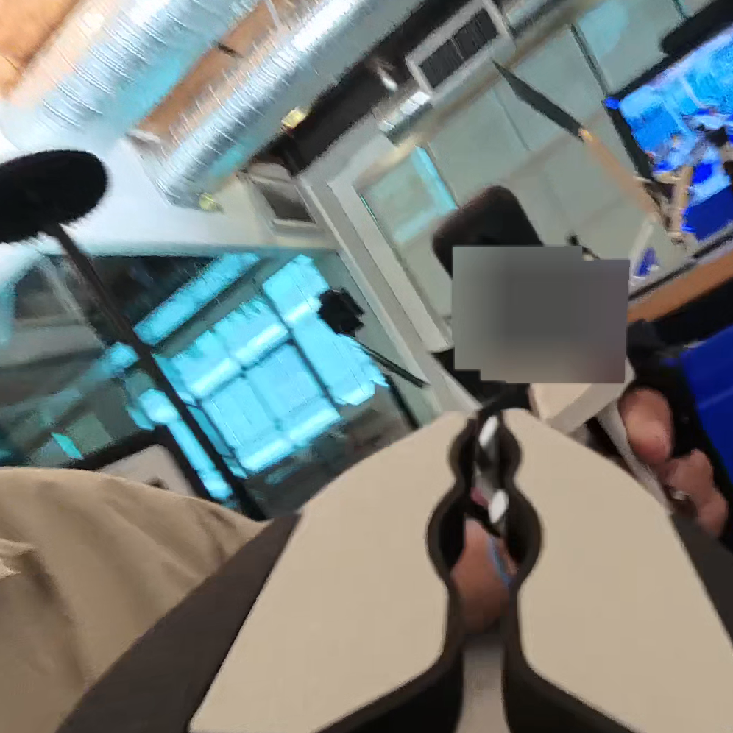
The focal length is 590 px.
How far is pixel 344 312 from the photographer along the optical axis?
4215 millimetres

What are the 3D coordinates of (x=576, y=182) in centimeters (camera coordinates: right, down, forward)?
(175.3, -147.0, 490.0)

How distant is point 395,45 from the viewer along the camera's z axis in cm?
472.8

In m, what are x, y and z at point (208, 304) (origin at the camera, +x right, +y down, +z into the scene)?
(-1.214, -0.439, 5.375)

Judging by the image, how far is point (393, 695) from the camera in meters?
0.06

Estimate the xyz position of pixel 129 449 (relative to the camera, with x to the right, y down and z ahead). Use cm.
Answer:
(-31.3, 12.5, 89.2)

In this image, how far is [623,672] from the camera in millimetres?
60

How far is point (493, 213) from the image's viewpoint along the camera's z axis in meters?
0.27

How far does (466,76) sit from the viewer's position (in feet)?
14.56

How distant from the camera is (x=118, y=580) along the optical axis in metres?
0.43

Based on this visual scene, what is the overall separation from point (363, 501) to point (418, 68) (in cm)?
492.1

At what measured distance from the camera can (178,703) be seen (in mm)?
67

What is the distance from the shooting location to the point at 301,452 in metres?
5.12
